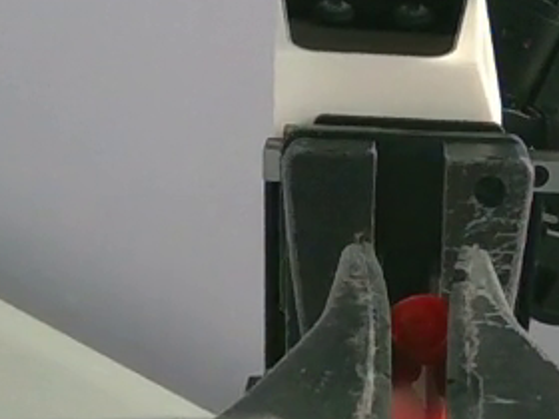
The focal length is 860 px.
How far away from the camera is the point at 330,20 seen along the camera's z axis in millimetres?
198

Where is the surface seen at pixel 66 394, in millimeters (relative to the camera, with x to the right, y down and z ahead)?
(-166, 148, 741)

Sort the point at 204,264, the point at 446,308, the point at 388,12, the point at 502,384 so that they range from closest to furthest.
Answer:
the point at 502,384
the point at 446,308
the point at 388,12
the point at 204,264

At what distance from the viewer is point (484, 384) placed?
8.6 cm

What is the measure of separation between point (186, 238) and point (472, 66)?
2.073 ft

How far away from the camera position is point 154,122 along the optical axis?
31.20 inches

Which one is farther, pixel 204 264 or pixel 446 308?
pixel 204 264

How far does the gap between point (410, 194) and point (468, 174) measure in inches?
0.57

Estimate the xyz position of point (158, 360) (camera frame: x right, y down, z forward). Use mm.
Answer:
(-109, 142, 857)

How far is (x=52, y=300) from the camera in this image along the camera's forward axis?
863 mm

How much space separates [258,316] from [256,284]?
0.032m

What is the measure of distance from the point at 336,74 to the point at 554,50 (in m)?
0.107

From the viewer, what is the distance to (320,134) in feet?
0.655

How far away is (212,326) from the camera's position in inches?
32.90

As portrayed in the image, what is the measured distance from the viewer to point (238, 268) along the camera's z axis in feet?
2.670

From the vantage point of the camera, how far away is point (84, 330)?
865 mm

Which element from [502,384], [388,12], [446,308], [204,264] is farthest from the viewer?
[204,264]

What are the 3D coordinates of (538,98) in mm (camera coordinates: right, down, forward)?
(88, -38, 281)

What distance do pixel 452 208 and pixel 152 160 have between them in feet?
2.063

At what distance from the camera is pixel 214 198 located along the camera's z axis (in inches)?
31.48

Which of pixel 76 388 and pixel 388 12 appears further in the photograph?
pixel 76 388

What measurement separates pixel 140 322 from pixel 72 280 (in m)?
0.074

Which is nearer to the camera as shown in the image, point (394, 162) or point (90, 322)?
point (394, 162)
